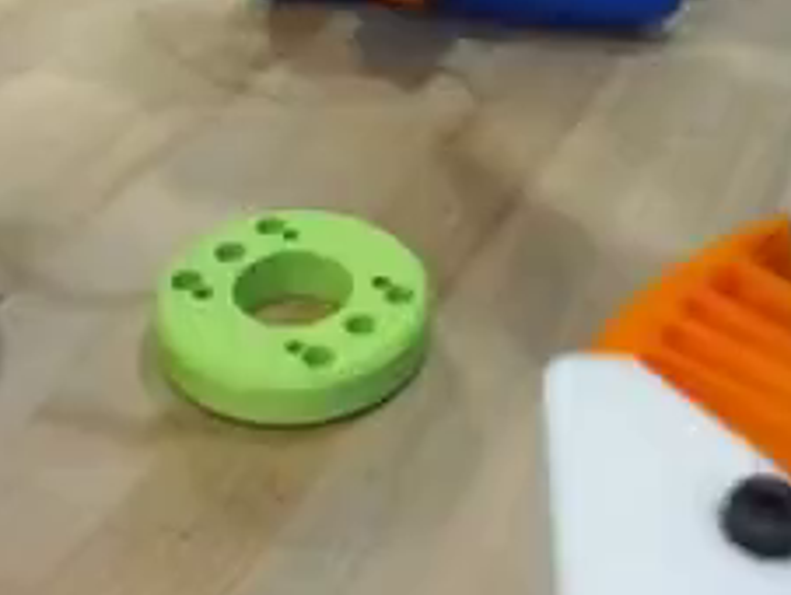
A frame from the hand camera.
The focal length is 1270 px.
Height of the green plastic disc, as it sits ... 2.2 cm
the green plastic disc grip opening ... 8.4 cm
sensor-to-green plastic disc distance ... 42.2 cm
